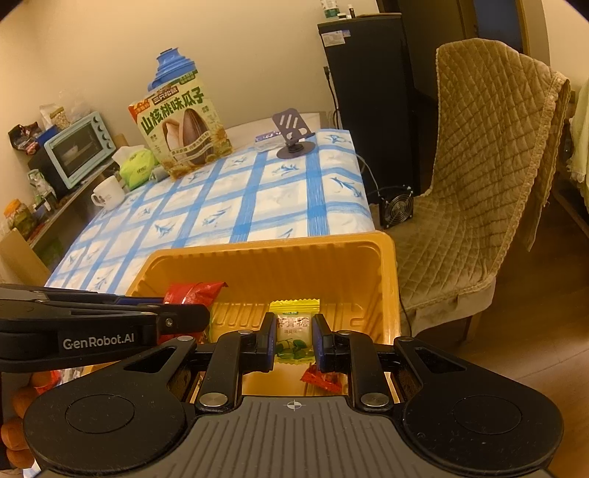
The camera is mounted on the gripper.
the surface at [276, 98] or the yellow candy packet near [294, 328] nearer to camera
yellow candy packet near [294, 328]
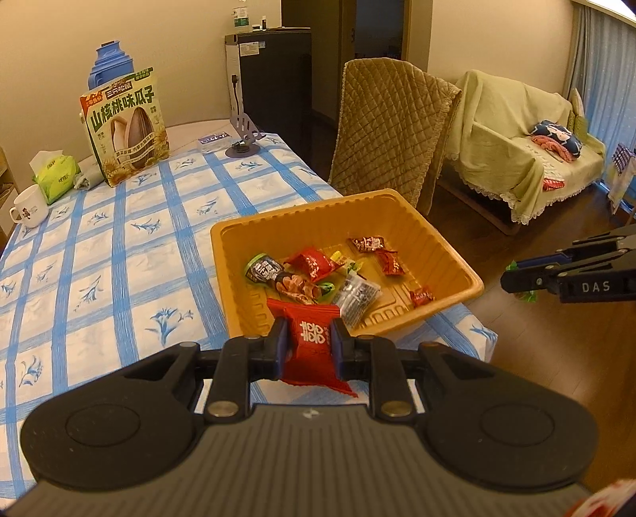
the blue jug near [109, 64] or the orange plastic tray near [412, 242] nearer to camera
orange plastic tray
